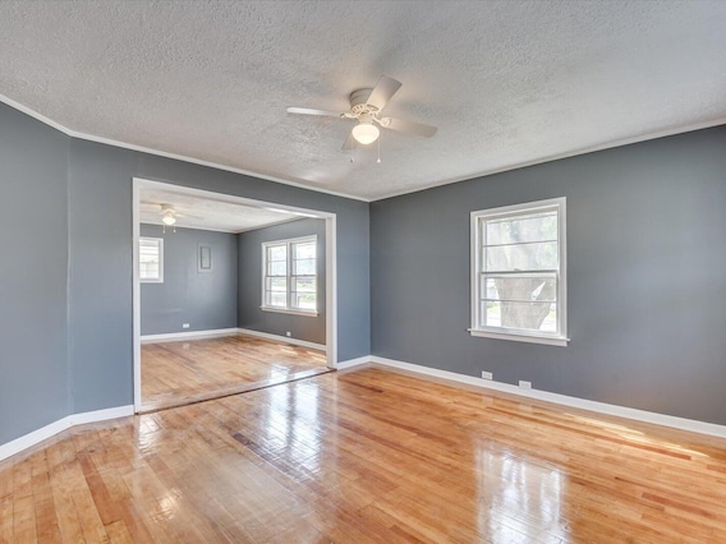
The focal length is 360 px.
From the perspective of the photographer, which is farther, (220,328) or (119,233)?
(220,328)

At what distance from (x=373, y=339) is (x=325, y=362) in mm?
888

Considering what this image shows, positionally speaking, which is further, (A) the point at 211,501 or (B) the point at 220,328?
(B) the point at 220,328

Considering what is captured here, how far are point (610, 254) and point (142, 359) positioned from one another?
6855 mm

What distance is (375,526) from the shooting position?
1971mm

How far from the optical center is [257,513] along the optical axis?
2.10m

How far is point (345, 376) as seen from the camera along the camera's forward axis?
5.12 metres

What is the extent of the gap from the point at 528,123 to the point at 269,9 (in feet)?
7.32

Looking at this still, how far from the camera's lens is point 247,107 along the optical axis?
9.20 feet

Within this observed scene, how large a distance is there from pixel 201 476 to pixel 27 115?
3097 mm

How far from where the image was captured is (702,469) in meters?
2.48

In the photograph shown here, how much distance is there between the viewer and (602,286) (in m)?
3.56

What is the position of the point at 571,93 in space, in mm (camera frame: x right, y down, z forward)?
(1492, -1270, 2542)

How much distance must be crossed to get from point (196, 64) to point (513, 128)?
250 cm

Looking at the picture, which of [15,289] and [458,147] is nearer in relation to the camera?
[15,289]

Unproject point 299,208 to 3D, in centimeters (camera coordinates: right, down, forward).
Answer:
(-88, -88, 509)

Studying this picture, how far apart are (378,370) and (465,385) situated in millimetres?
1345

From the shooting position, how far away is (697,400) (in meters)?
3.04

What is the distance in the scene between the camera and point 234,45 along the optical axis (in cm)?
206

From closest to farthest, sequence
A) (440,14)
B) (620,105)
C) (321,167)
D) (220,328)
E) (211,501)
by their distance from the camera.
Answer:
(440,14)
(211,501)
(620,105)
(321,167)
(220,328)

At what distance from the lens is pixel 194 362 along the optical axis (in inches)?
237

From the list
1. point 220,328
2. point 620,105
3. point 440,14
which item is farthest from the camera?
point 220,328

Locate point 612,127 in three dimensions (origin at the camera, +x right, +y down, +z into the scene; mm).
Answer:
(2169, -1257, 3083)
